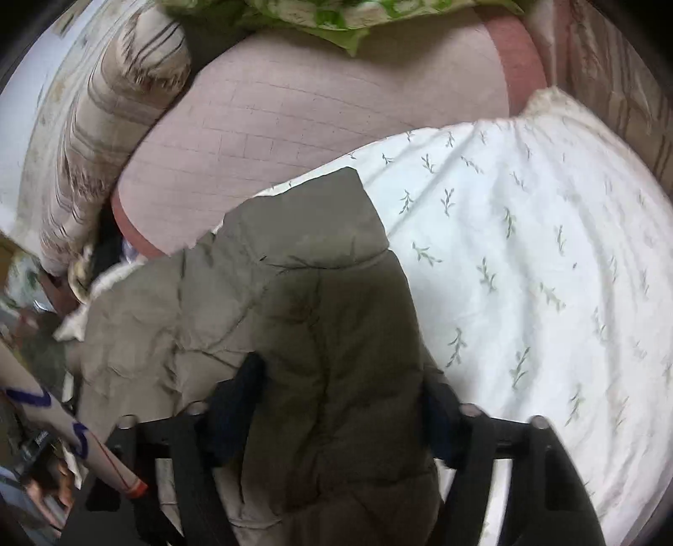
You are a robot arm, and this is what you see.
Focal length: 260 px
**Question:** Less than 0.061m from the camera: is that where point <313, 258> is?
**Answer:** no

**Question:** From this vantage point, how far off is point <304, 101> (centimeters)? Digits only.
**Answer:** 23.4

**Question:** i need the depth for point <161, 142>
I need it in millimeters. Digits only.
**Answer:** 270

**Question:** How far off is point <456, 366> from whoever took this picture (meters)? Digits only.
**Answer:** 0.146

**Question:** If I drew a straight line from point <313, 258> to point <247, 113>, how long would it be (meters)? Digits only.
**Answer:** 0.247

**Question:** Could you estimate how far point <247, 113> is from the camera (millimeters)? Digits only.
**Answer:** 244

